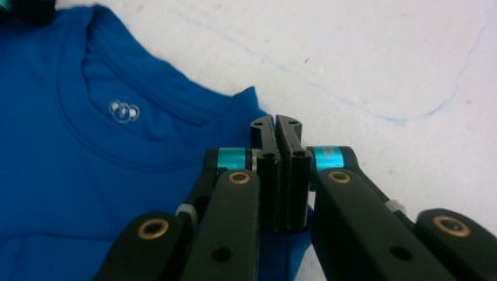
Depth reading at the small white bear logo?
13.4 cm.
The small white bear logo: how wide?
1.0 cm.
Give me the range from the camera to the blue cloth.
13.1 cm.
